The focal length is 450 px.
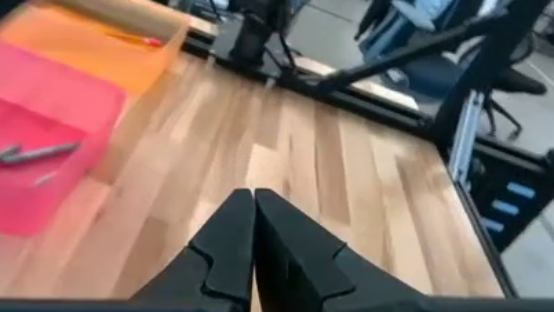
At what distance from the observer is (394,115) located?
81.9 cm

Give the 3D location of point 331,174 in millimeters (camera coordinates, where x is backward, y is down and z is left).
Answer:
(-616, 24, -70)

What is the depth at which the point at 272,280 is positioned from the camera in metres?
0.087

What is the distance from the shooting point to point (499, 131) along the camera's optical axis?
3398mm

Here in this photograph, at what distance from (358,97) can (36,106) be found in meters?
0.545

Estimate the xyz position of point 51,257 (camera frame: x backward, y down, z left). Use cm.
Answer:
(-35.0, 8.4, 18.5)

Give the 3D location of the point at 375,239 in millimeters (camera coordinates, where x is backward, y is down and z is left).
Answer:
(-538, 95, -111)

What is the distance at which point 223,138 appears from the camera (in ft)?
1.921

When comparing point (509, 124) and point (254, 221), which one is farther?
point (509, 124)

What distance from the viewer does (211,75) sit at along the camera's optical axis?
724mm

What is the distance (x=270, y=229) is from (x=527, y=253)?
2.595 m

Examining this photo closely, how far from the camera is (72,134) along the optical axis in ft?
1.561

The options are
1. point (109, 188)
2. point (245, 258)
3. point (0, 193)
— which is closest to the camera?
point (245, 258)

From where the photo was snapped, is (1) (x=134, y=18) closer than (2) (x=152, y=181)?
No

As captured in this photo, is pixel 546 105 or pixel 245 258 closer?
pixel 245 258

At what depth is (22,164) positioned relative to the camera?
41.1 cm

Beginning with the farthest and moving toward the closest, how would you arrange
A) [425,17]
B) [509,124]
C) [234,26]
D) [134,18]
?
[509,124], [425,17], [234,26], [134,18]

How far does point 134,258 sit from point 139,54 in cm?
30.1

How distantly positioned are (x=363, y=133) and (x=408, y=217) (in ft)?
0.634

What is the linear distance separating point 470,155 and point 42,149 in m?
0.643

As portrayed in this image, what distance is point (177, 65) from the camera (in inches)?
27.82

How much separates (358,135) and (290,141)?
0.147 metres

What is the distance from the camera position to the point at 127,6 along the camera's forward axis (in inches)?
28.72
